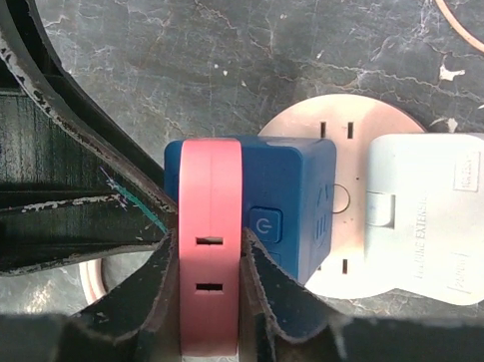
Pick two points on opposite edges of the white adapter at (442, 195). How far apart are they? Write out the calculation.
True size: about 6.5 cm
Opposite edges: (437, 299), (445, 134)
Size in the image = sqrt((445 - 437)^2 + (299 - 134)^2) = 165 px
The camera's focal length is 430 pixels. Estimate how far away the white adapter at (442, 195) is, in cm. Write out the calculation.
Depth = focal length * true size / size in the image = 430 * 6.5 / 165 = 16.9 cm
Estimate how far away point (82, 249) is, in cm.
16.2
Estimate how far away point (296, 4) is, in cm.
23.3
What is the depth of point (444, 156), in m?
0.165
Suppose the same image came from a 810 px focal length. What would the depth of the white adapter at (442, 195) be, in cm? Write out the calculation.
Depth = focal length * true size / size in the image = 810 * 6.5 / 165 = 31.9 cm
